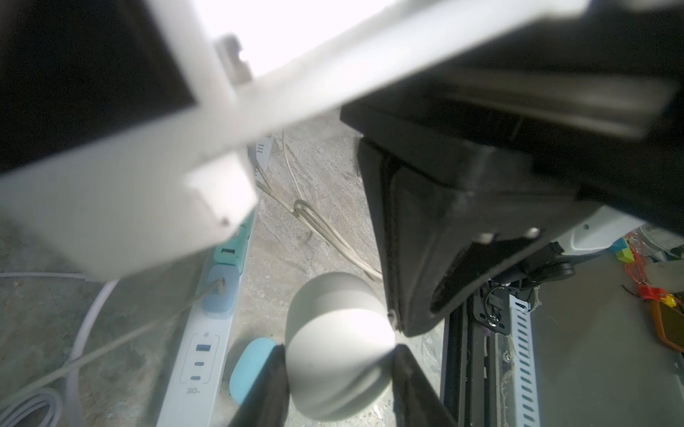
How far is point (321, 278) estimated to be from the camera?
91 millimetres

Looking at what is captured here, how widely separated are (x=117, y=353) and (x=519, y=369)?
0.512 metres

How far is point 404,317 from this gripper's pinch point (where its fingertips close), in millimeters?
30

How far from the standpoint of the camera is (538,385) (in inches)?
13.92

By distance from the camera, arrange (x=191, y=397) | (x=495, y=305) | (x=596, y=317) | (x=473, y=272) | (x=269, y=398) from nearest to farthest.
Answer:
(x=269, y=398)
(x=473, y=272)
(x=191, y=397)
(x=495, y=305)
(x=596, y=317)

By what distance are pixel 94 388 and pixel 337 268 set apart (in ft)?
0.896

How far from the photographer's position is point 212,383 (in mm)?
228

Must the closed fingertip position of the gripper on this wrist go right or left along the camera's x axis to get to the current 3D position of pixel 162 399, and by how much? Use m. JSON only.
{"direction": "left", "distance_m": 0.173}

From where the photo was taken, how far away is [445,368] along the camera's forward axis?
1.085 feet

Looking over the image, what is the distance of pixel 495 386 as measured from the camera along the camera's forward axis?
1.098 feet

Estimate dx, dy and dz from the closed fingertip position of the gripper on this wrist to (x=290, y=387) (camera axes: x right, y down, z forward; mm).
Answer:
(-16, 4, -14)

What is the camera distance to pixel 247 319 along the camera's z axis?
28.8 centimetres

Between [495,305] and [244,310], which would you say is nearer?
[244,310]

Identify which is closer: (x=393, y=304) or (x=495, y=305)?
(x=393, y=304)

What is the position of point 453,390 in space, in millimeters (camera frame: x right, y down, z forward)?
(156, 216, 320)

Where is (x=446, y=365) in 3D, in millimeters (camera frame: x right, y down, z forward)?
(151, 193, 333)

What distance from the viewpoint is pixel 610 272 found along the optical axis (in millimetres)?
521

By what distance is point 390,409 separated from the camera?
289mm

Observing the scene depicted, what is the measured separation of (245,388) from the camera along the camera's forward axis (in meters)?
0.239

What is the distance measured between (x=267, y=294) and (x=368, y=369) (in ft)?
0.814

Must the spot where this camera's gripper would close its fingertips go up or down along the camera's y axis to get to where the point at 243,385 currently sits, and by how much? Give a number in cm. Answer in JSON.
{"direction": "down", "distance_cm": 10.7}

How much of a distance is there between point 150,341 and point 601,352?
2.241 feet

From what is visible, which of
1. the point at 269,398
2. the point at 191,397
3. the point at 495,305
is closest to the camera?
the point at 269,398

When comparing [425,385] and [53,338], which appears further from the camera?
[53,338]

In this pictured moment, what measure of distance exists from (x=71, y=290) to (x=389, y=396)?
1.226 ft

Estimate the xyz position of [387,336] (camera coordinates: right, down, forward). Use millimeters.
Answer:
(17, 38, 82)

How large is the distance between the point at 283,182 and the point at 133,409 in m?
0.295
